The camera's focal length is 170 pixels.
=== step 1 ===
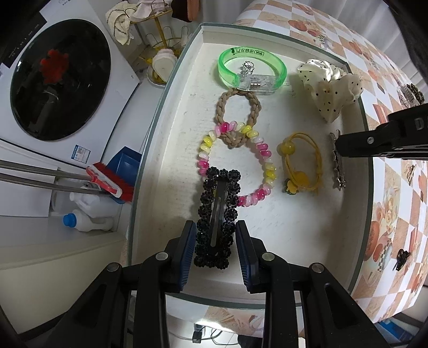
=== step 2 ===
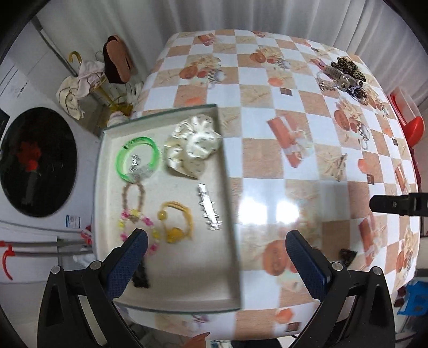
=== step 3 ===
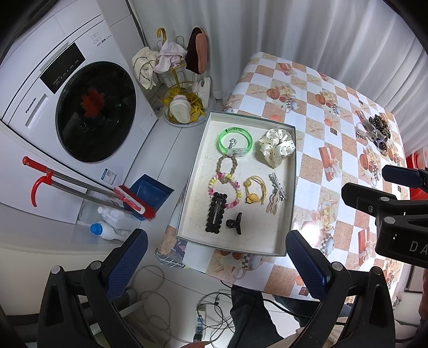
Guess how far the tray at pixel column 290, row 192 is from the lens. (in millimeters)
Depth: 318 mm.

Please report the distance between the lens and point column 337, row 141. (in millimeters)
It's roughly 371 mm from the lens.

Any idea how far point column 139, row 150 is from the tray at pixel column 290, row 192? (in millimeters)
I'd say 1042 mm.

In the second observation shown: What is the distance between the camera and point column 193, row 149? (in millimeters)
Roughly 194 mm from the viewpoint.

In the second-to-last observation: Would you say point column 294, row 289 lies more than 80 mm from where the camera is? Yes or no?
yes

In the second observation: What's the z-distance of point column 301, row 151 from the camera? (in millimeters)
Close to 245 mm.

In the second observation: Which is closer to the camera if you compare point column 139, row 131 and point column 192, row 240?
Looks like point column 192, row 240.

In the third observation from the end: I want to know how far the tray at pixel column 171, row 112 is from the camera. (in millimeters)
Roughly 146 mm from the viewpoint.

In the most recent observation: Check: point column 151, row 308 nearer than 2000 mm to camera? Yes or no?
yes

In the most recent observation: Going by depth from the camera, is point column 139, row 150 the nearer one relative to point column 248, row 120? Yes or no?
no

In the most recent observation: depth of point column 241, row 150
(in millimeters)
347 mm from the camera.

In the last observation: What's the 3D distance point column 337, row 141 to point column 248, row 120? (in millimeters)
Somewhere around 277 mm.

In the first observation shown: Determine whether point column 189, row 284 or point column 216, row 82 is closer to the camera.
Point column 189, row 284 is closer.

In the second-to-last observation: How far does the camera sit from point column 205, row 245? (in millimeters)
214 mm or so.

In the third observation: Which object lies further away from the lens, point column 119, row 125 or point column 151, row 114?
The more distant is point column 151, row 114.

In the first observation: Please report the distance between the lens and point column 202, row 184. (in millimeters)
Its depth is about 146 mm.

